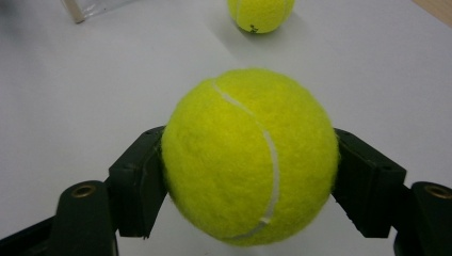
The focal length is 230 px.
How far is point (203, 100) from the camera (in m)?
0.076
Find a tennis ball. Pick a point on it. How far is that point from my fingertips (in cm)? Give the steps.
Where the fingertips would meet: pixel (243, 141), depth ≈ 11.2 cm
Tennis ball: pixel (249, 152), depth ≈ 6.7 cm
Ahead = object depth - fingertip depth = 6.7 - 11.2 = -4.5 cm
Right of the fingertips ≈ -0.2 cm
Down from the fingertips ≈ 0.0 cm
Total distance = sqrt(ahead^2 + right^2 + down^2) = sqrt((-4.5)^2 + (-0.2)^2 + 0.0^2) = 4.5 cm
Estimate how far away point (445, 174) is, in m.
0.203
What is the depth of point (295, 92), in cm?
7.7
